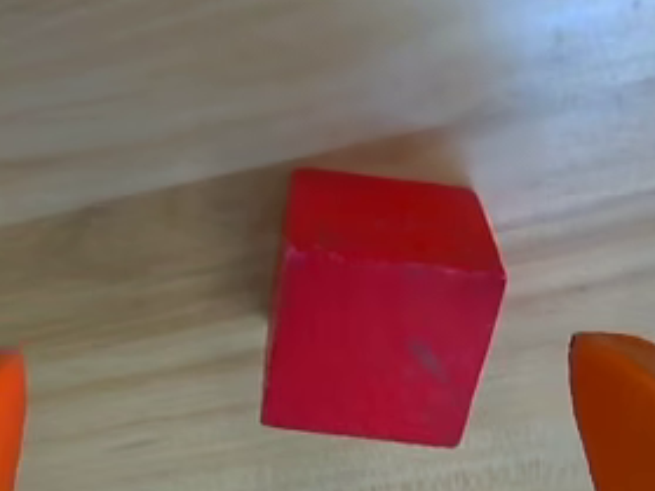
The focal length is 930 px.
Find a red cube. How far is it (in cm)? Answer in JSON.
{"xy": [388, 276], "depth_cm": 16.6}
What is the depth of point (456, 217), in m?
0.185
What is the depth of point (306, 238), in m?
0.170
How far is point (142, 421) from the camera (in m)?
0.237
